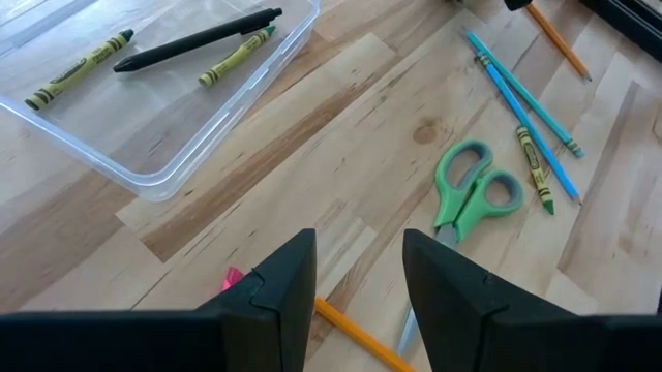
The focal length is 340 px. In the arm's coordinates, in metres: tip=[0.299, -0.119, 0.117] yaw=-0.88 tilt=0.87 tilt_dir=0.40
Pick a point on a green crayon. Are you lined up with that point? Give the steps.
Green crayon: pixel (69, 78)
Going straight down, the gripper lands at: (289, 300)
Error right in the image ≈ -0.163 m
Error up in the image ≈ 0.141 m
Image right, in the arm's axes = (cos(yaw), sin(yaw)) = (cos(-0.88), sin(-0.88)) = (0.637, -0.771)
Image up, in the arm's axes = (-sin(yaw), cos(yaw)) = (0.771, 0.637)
Move = error right · image right + error up · image up = -0.163 · (0.637, -0.771) + 0.141 · (0.771, 0.637) = (0.005, 0.215) m
Target = tip + move = (0.299, -0.119) + (0.005, 0.215) = (0.304, 0.096) m
Length of the move = √(0.005² + 0.215²) = 0.215 m
Lined up (within 0.02 m)? 0.215 ≥ 0.02, so no
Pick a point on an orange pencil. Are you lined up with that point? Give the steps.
Orange pencil: pixel (325, 309)
Going straight down, the gripper lands at: (289, 300)
Error right in the image ≈ 0.022 m
Error up in the image ≈ -0.005 m
Image right, in the arm's axes = (cos(yaw), sin(yaw)) = (cos(-0.88), sin(-0.88)) = (0.637, -0.771)
Image up, in the arm's axes = (-sin(yaw), cos(yaw)) = (0.771, 0.637)
Move = error right · image right + error up · image up = 0.022 · (0.637, -0.771) + (-0.005) · (0.771, 0.637) = (0.010, -0.020) m
Target = tip + move = (0.299, -0.119) + (0.010, -0.020) = (0.309, -0.139) m
Length of the move = √(0.010² + (-0.020)²) = 0.022 m
Lined up (within 0.02 m)? 0.022 ≥ 0.02, so no
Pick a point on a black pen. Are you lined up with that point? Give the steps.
Black pen: pixel (253, 22)
Going straight down, the gripper lands at: (289, 300)
Error right in the image ≈ -0.047 m
Error up in the image ≈ 0.223 m
Image right, in the arm's axes = (cos(yaw), sin(yaw)) = (cos(-0.88), sin(-0.88)) = (0.637, -0.771)
Image up, in the arm's axes = (-sin(yaw), cos(yaw)) = (0.771, 0.637)
Move = error right · image right + error up · image up = -0.047 · (0.637, -0.771) + 0.223 · (0.771, 0.637) = (0.142, 0.178) m
Target = tip + move = (0.299, -0.119) + (0.142, 0.178) = (0.441, 0.059) m
Length of the move = √(0.142² + 0.178²) = 0.228 m
Lined up (within 0.02 m)? 0.228 ≥ 0.02, so no
